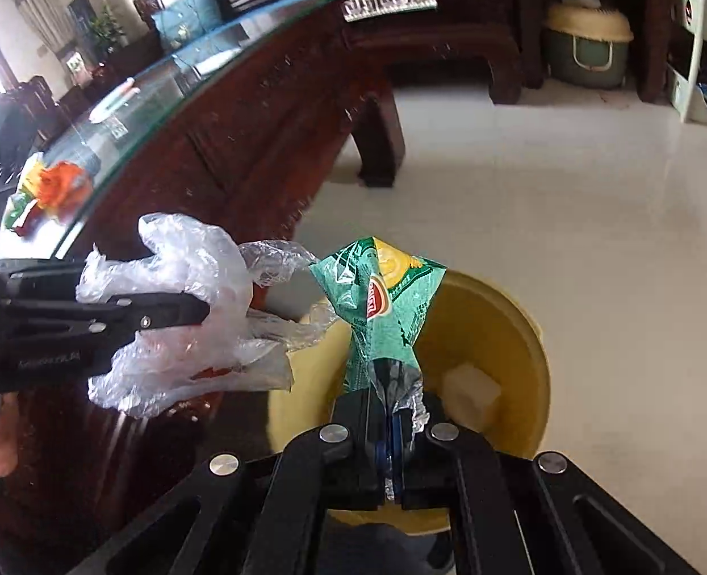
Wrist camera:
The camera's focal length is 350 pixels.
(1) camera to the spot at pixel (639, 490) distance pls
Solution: About 35 centimeters
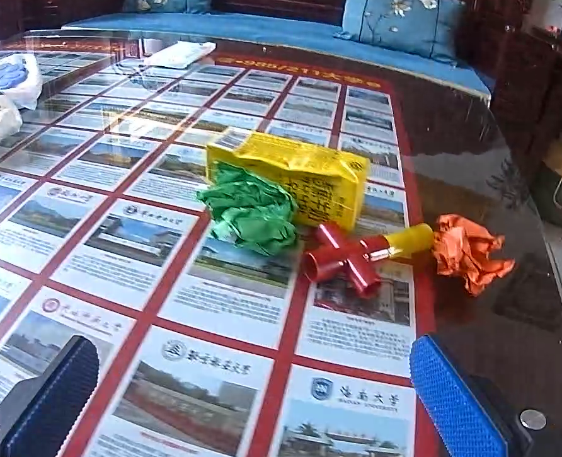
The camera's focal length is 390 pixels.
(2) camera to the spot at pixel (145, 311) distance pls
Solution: About 22 centimeters
